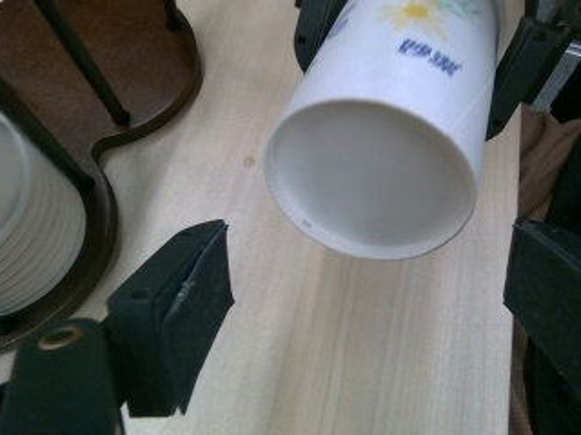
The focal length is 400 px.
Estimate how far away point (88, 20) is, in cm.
20.9
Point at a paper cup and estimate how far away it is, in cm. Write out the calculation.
Location: (374, 158)
Endpoints: (285, 109), (483, 136)
Apparent size = sqrt((483 - 285)**2 + (136 - 109)**2) = 200 px
True size ~ 4.6 cm
Depth = focal length * true size / apparent size = 400 * 4.6 / 200 = 9.2 cm
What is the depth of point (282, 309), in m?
0.182
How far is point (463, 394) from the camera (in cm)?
18.0
